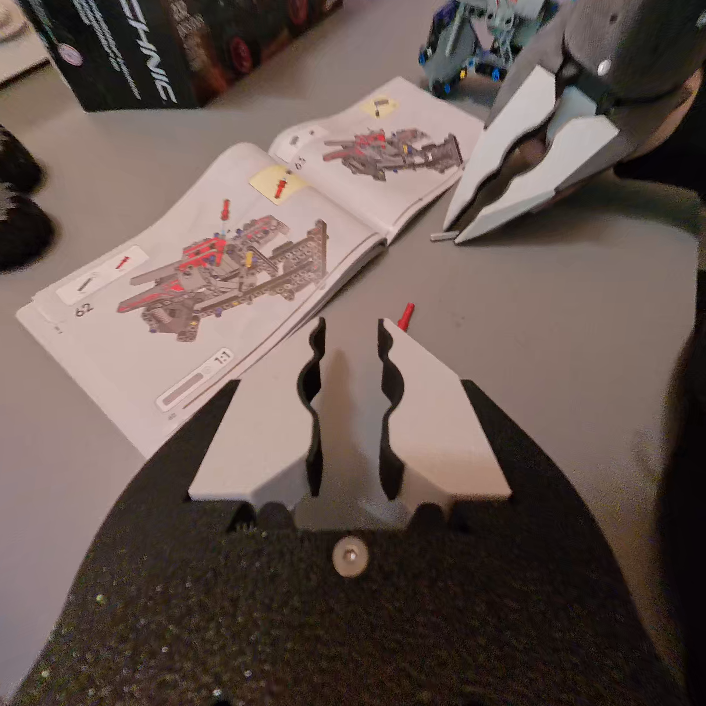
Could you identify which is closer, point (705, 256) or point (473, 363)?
point (473, 363)

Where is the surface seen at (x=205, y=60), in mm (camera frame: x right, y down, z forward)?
(-122, -243, 246)

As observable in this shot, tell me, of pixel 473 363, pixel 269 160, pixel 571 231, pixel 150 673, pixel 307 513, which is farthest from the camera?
pixel 571 231

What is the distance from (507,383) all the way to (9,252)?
31.3cm

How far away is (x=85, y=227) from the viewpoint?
20.3 centimetres

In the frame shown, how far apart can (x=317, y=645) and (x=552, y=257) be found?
273 millimetres

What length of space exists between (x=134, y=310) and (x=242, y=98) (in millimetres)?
231

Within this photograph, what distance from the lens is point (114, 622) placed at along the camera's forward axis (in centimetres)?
4.5

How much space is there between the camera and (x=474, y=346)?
19.3 cm

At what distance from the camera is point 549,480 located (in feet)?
0.219

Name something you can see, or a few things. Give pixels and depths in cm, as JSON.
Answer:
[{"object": "dark box", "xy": [134, 49], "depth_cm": 22.1}, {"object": "grey table", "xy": [535, 343], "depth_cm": 19.8}, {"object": "red pin", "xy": [405, 315], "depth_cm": 19.2}, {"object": "axle", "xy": [441, 236], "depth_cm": 22.5}, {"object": "booklet", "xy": [229, 248], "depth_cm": 19.8}]

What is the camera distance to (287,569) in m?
0.048

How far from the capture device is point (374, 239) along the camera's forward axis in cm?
19.6

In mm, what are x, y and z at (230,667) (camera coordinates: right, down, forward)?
(-16, 41, 39)

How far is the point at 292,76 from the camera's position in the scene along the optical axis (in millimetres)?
294

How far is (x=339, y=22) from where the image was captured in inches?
13.58

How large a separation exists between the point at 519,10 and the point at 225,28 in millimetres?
242

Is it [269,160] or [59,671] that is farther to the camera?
[269,160]
